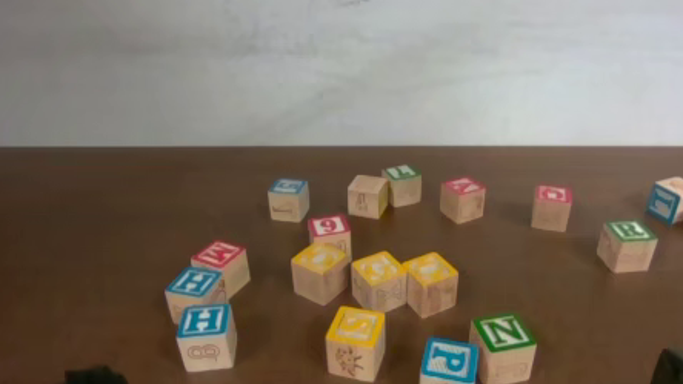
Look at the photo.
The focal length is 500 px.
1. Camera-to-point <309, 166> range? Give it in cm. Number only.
58.3
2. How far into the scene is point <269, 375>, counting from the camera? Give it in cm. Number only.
31.2
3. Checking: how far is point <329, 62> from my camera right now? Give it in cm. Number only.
58.7
